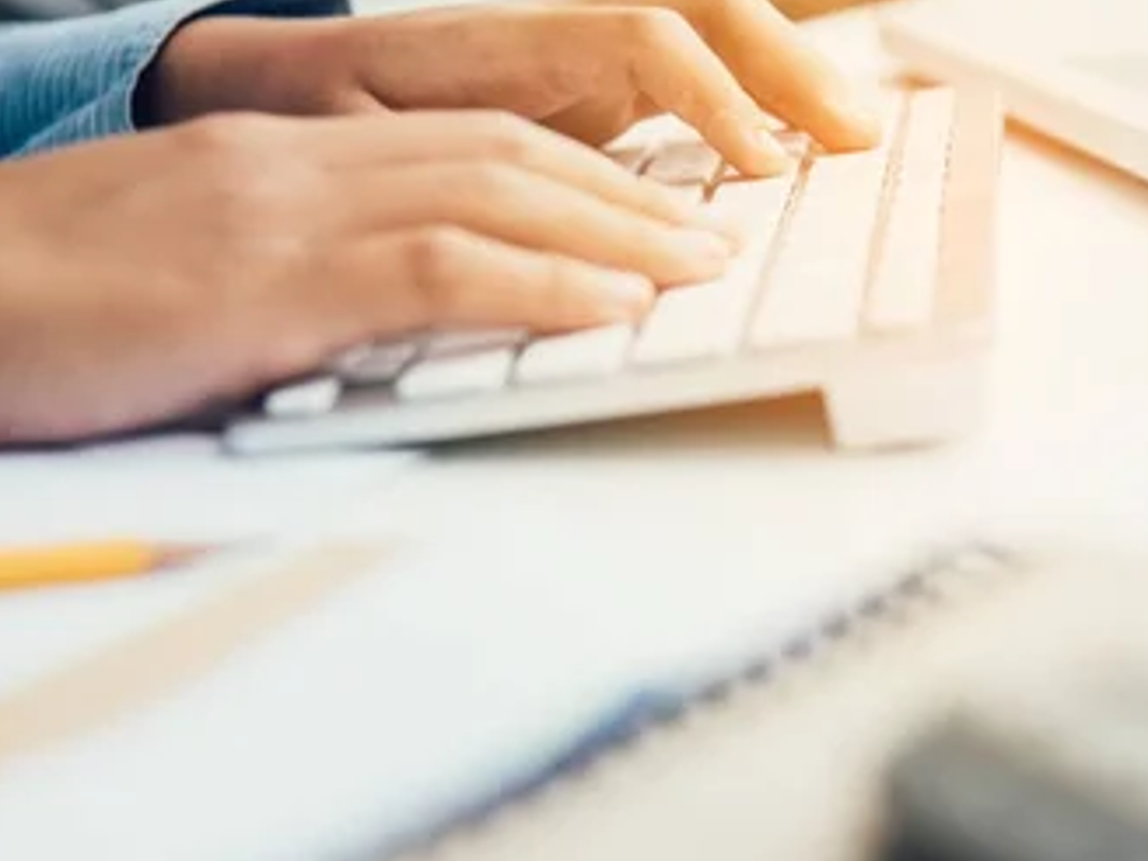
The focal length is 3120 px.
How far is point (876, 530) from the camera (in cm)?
55.0
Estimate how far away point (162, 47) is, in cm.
78.0
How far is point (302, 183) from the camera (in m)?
0.62
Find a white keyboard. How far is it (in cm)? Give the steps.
Position in the image: (740, 334)
Endpoints: (236, 446), (992, 236)
Apparent span = sqrt((992 - 236)^2 + (446 - 236)^2) = 785 px
True span ≈ 15.0 cm
Distance = focal length * true span / apparent span = 3120 * 15.0 / 785 = 59.6 cm
